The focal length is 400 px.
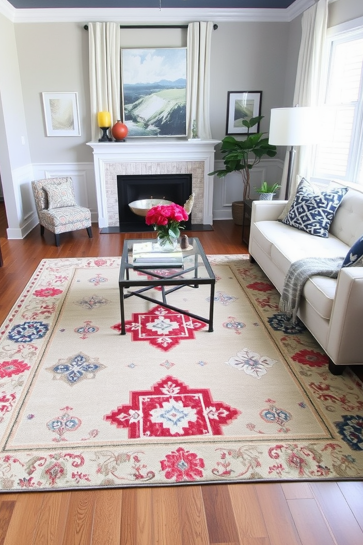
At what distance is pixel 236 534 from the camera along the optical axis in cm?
161

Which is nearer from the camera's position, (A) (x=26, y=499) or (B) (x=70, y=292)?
(A) (x=26, y=499)

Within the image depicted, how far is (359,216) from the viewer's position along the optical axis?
3386 millimetres

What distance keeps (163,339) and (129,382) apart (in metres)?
0.53

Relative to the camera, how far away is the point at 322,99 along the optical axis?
4429 millimetres

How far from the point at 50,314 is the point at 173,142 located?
3144 mm

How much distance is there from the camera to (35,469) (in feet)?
6.05

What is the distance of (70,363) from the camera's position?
2613 mm

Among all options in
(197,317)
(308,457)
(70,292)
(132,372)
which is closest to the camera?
(308,457)

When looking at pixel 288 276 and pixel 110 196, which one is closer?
pixel 288 276

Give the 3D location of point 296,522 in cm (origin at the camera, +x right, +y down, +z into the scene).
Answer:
(46, 101, 166)

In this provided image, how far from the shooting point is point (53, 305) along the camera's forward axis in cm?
342

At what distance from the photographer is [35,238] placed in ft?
17.3

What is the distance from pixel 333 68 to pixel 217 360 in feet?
11.4

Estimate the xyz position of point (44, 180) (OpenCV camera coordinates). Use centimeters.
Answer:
(-182, -123, 521)

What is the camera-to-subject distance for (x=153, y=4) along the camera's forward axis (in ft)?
15.8

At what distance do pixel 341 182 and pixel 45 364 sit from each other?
3195 millimetres

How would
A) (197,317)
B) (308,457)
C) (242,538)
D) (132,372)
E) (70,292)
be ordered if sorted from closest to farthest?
(242,538), (308,457), (132,372), (197,317), (70,292)

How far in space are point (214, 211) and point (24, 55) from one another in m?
3.36

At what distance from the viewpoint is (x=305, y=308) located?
291 centimetres

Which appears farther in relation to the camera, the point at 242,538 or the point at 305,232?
the point at 305,232

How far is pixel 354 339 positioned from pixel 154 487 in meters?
1.40

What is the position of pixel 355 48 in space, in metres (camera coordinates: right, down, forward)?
(1.68, -2.17, 3.92)
